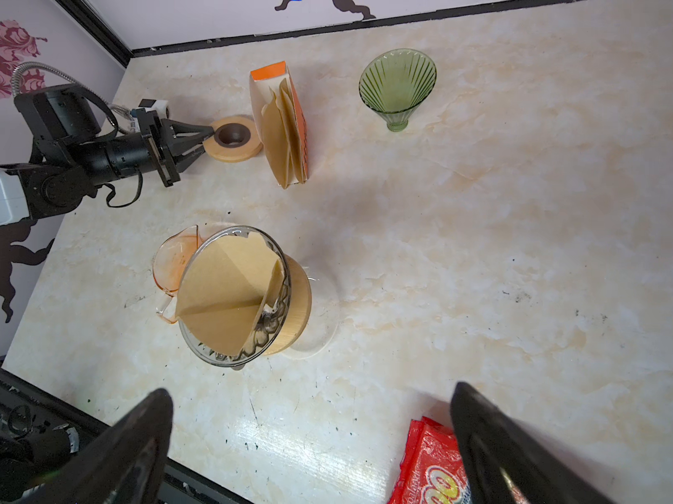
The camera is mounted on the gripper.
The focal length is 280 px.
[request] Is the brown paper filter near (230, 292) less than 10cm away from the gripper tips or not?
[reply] nope
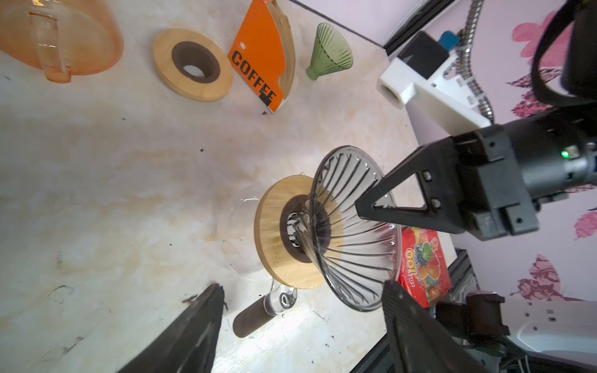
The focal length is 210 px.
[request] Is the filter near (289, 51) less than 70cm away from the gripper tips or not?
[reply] yep
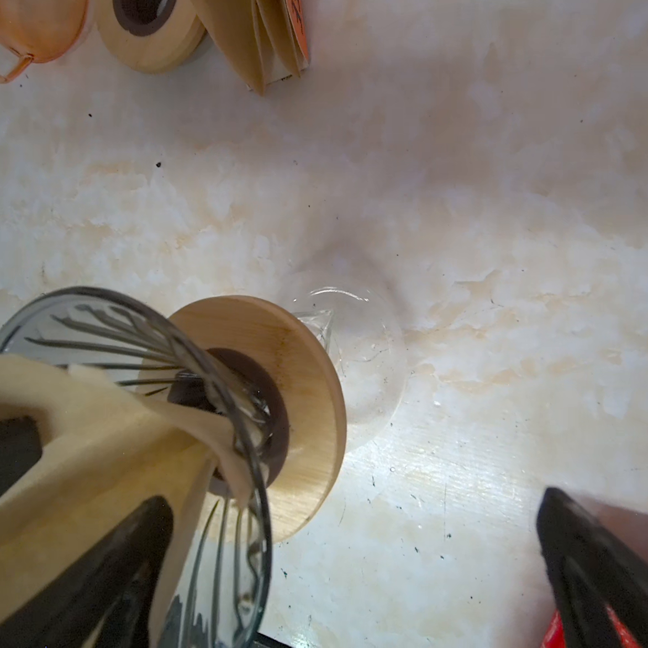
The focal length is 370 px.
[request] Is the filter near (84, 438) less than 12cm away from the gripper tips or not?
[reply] yep
